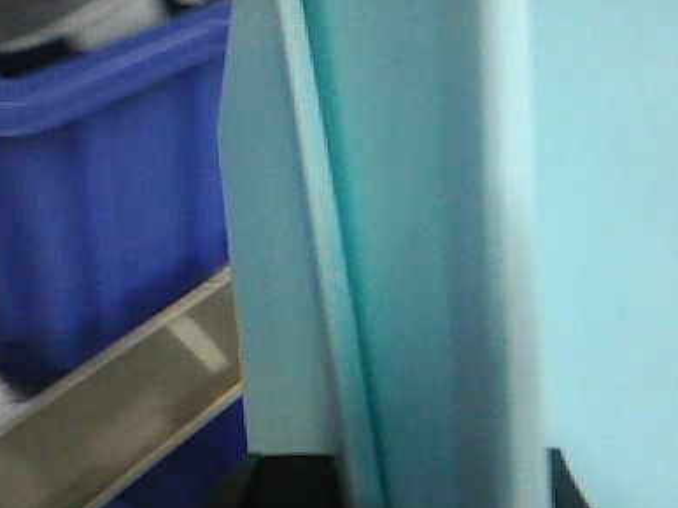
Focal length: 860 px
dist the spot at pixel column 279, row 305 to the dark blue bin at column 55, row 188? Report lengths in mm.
277

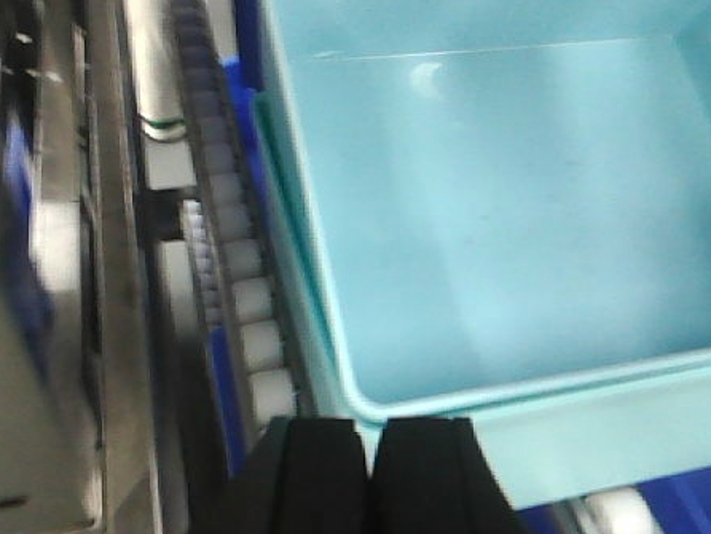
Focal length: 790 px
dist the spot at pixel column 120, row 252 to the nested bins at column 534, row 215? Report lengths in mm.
233

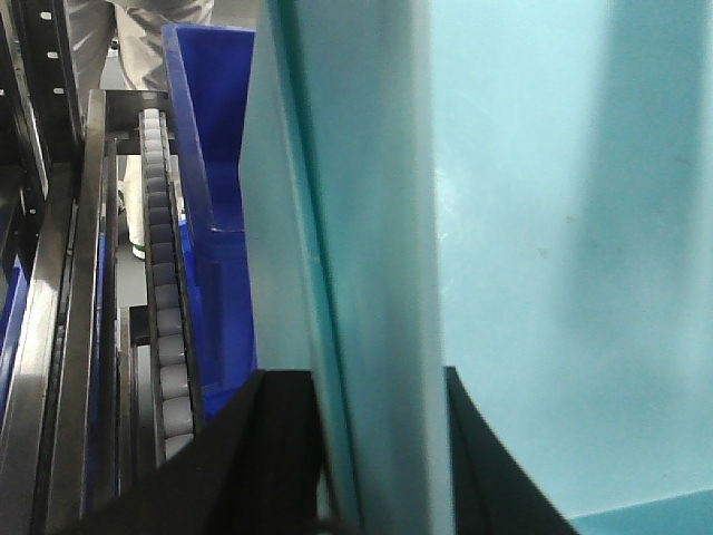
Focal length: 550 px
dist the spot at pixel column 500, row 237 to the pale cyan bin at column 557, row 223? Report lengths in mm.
23

